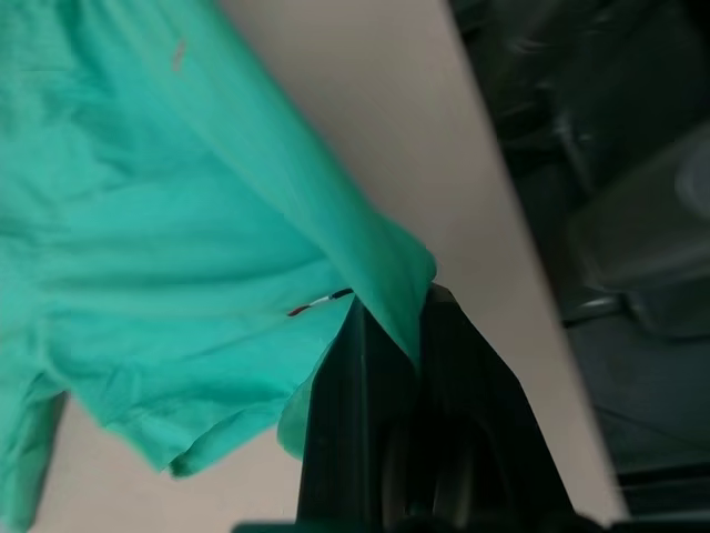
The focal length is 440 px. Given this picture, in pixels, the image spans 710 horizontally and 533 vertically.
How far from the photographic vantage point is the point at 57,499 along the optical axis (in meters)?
0.236

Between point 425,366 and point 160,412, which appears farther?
point 160,412

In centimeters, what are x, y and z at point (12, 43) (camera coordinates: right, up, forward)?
(-17.2, 11.4, 21.7)

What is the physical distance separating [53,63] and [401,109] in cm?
17.1

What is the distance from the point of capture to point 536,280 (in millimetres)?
177

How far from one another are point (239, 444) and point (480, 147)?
6.61 inches

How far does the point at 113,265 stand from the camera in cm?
19.7

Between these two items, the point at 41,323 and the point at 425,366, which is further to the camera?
the point at 41,323

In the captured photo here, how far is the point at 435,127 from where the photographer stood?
20.0 centimetres

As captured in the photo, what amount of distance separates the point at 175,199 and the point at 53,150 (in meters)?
0.077

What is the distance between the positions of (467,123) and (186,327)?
0.152 m

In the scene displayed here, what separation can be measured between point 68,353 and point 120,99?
0.122 metres

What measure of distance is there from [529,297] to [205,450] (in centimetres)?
15.3

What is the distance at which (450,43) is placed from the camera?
0.667ft

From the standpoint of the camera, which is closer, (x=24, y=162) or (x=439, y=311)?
(x=439, y=311)

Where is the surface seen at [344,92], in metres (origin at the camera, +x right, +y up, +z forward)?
(-0.004, 0.088, 0.215)

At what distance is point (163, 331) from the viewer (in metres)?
0.188

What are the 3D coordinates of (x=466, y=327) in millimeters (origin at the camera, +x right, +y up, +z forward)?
(19, -10, 71)

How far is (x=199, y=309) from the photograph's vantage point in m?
0.175

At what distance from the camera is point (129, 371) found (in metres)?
0.198

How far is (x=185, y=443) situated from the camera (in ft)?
0.599
